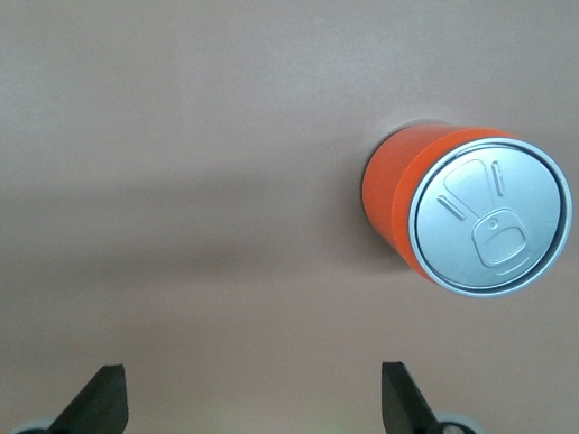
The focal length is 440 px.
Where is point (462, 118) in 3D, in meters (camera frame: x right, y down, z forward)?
(0.243, -0.139, 0.608)

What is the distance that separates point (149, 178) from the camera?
621 mm

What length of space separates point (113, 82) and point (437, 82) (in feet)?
1.46

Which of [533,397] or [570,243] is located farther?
[533,397]

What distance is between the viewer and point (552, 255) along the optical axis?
0.44m

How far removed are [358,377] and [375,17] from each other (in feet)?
1.77

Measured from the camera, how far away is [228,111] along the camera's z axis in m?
0.60

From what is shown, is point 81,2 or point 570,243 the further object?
point 570,243

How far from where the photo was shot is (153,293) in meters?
0.66

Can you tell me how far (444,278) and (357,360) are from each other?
303mm

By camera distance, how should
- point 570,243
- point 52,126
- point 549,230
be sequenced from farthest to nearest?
1. point 570,243
2. point 52,126
3. point 549,230

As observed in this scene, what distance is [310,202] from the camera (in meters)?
0.63

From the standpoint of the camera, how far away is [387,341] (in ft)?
2.26

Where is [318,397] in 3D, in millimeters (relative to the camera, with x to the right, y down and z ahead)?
(46, 295, 711)

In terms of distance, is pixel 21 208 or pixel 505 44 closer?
pixel 505 44

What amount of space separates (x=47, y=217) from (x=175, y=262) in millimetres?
199

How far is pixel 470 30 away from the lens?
0.58 metres

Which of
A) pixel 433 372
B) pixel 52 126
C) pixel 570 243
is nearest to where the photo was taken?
pixel 52 126

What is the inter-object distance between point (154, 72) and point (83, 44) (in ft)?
0.33

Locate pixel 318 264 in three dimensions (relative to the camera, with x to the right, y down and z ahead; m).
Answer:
(0.043, 0.071, 0.656)

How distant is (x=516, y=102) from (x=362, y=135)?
218 millimetres

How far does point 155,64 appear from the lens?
1.914 feet

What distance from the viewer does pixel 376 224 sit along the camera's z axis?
58.3 cm
